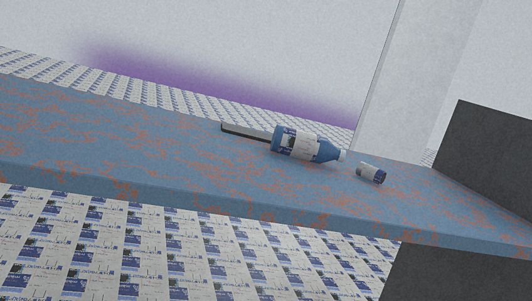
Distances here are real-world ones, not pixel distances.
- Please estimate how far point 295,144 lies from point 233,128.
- 7.3in
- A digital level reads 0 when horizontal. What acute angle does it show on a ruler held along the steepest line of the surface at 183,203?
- 90°
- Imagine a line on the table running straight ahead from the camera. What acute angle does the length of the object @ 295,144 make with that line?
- 84°
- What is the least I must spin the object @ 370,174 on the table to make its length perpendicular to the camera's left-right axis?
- 56°
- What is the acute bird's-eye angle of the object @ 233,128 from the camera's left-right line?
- 7°
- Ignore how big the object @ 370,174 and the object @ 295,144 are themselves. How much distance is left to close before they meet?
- 1.3in
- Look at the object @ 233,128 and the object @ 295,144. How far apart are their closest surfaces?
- 1.5in
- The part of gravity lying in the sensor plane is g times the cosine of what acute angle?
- 14°
